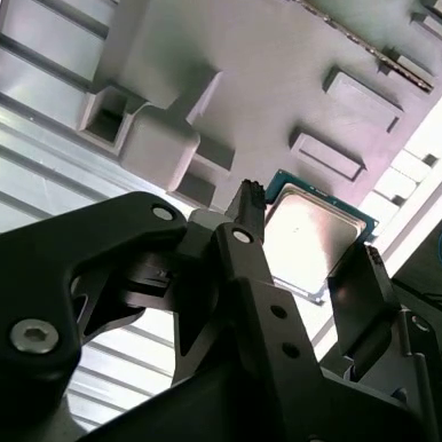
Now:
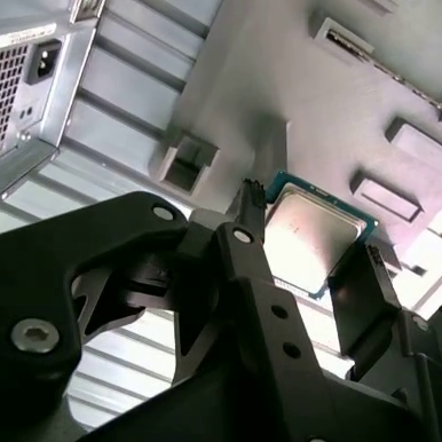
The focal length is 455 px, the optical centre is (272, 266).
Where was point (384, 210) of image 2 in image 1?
[325, 167]
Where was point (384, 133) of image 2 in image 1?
[321, 84]
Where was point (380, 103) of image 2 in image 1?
[316, 51]
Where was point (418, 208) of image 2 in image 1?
[361, 167]
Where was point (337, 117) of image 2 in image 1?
[270, 66]
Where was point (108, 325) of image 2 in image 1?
on the gripper
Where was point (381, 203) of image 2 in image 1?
[322, 160]
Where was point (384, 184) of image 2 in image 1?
[324, 141]
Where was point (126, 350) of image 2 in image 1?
hidden
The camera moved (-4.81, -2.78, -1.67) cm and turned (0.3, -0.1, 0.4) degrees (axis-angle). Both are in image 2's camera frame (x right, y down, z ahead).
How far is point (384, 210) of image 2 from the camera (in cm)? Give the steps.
Same point in image 1: (325, 167)
Lens distortion: small
With the camera's turn undone = (325, 167) rotated by (-0.3, 0.1, -0.4) degrees = (325, 169)
Disparity in x = 325 − 384 = -59 px
Pixels from centre = 325 − 272 = 53 px
Depth = (focal length × move right − pixels from centre × move ahead) ÷ disparity = (455 × (-4.81) − 53 × (-1.67)) ÷ (-59) = (-2188.55 − (-88.51)) ÷ (-59) = -2100.04 ÷ (-59) = 35.6 cm
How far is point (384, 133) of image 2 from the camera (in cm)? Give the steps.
Same point in image 1: (321, 84)
Lens distortion: small
With the camera's turn undone = (321, 84) rotated by (-0.3, 0.1, -0.4) degrees = (320, 86)
Disparity in x = 320 − 384 = -64 px
Pixels from centre = 320 − 272 = 48 px
Depth = (focal length × move right − pixels from centre × move ahead) ÷ disparity = (455 × (-4.81) − 48 × (-1.67)) ÷ (-64) = (-2188.55 − (-80.16)) ÷ (-64) = -2108.39 ÷ (-64) = 32.9 cm
